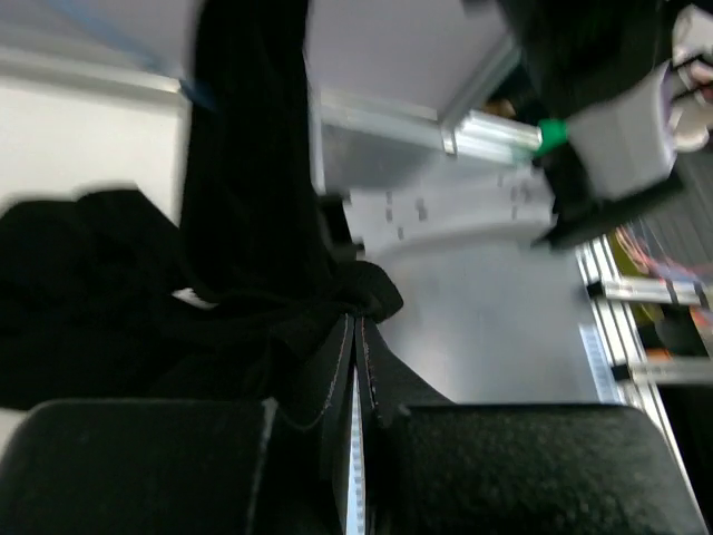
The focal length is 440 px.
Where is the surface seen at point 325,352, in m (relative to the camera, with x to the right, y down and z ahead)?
(-0.008, 0.019, 0.107)

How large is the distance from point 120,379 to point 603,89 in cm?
40.5

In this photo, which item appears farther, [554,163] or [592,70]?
[554,163]

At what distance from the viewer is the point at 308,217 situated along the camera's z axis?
9.57 inches

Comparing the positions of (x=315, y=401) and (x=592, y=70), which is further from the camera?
(x=592, y=70)

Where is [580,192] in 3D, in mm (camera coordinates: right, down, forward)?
(193, -71, 378)

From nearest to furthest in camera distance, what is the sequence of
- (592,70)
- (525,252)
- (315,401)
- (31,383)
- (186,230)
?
(315,401) < (592,70) < (186,230) < (31,383) < (525,252)

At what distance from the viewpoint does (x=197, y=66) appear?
236 mm

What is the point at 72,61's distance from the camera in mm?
458

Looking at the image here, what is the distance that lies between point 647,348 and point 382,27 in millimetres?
607

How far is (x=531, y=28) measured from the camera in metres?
0.196

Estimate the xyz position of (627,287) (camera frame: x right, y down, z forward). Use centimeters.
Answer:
(42.3, 2.0, 68.2)

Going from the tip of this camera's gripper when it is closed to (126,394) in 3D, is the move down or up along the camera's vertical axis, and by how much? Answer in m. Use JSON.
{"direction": "down", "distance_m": 0.086}

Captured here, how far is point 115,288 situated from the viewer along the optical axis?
40.3 centimetres

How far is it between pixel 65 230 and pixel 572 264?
667 mm

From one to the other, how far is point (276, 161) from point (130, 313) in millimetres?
250

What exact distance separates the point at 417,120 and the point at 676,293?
1.703ft

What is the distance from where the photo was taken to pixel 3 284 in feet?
1.156

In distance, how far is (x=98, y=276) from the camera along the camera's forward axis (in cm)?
40.1

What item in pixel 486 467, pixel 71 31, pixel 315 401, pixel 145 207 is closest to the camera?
pixel 486 467

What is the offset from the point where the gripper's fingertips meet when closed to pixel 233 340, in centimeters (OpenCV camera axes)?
(-6.8, 1.9, 9.1)

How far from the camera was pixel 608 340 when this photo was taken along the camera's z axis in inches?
25.39

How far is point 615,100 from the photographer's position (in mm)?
209

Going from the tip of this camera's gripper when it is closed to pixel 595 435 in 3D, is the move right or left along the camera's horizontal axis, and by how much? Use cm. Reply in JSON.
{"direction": "right", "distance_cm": 1.9}

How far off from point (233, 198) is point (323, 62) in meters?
0.414

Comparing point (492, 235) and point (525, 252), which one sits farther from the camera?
point (525, 252)

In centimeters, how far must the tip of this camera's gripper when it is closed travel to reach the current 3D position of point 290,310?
9.0
